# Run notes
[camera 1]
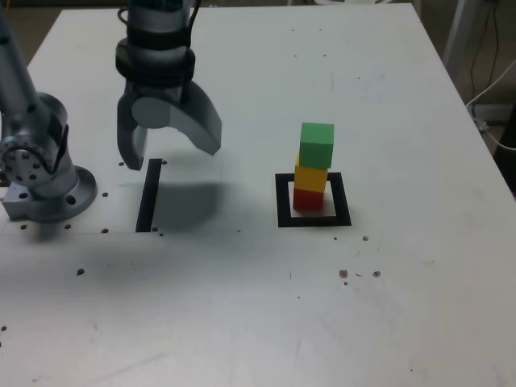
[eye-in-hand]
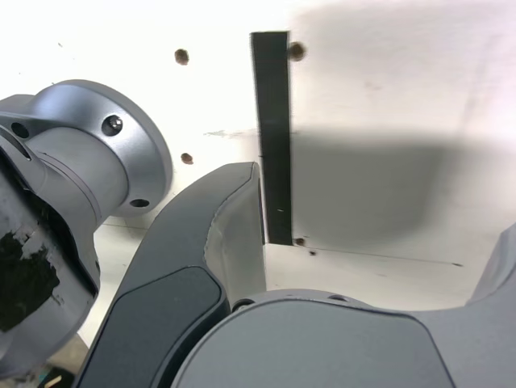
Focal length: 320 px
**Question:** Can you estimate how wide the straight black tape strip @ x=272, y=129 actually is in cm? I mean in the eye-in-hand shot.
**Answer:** 1.9

